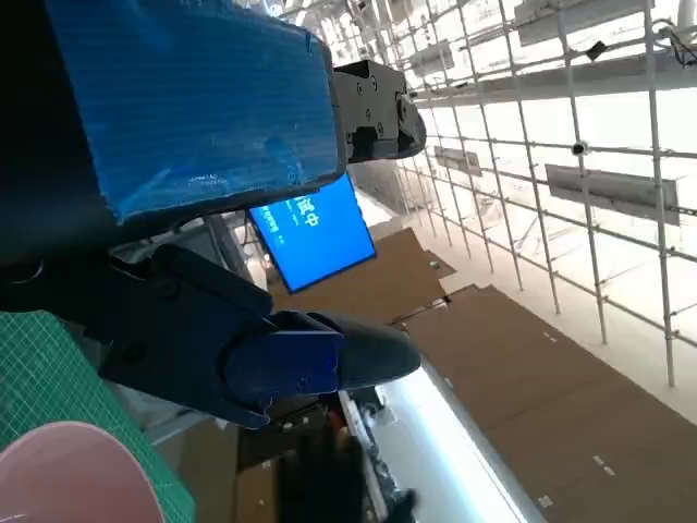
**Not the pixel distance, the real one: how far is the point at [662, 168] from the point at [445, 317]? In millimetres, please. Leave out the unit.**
1901

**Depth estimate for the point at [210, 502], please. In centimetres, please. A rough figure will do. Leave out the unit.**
224

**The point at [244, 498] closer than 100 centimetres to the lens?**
no

